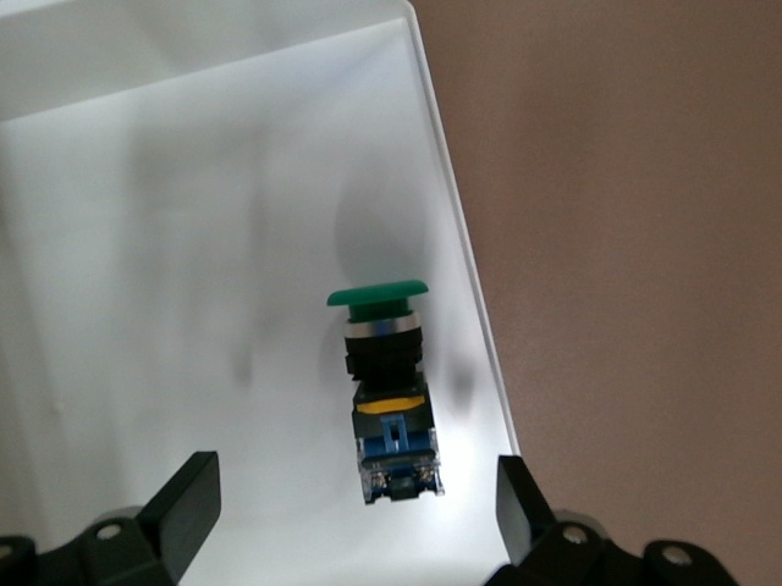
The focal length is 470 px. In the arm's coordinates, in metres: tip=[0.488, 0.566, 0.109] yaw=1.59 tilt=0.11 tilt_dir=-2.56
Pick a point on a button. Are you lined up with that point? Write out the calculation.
Button: pixel (385, 391)
Going straight down, the gripper lands at: (363, 464)
Offset right in the picture ≈ 0.007 m
Offset up in the picture ≈ 0.026 m
Picture right, in the arm's axes = (cos(yaw), sin(yaw)) = (cos(1.59), sin(1.59)) = (-0.019, 1.000)
Picture up, in the arm's axes = (-sin(yaw), cos(yaw)) = (-1.000, -0.019)
Move = offset right × picture right + offset up × picture up = 0.007 × (-0.019, 1.000) + 0.026 × (-1.000, -0.019) = (-0.026, 0.007) m
Target = tip + move = (0.488, 0.566) + (-0.026, 0.007) = (0.462, 0.573) m
Length of the move = √((-0.026)² + 0.007²) = 0.027 m
Lined up (within 0.02 m)? 0.027 ≥ 0.02, so no
